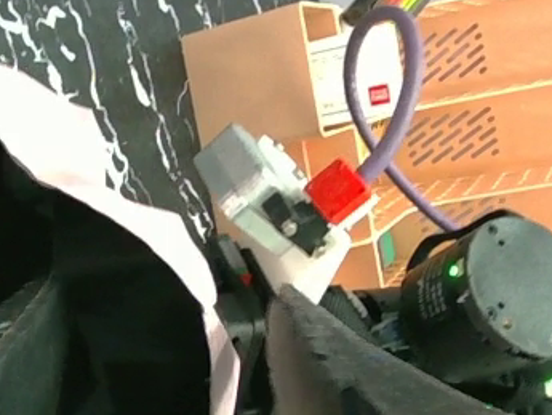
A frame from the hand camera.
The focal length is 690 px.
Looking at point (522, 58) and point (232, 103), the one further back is point (522, 58).
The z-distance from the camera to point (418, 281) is 0.304 m.
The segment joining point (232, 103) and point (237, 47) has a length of 0.036 m.
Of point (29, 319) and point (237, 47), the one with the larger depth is point (237, 47).
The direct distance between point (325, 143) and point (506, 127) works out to 0.286 m.
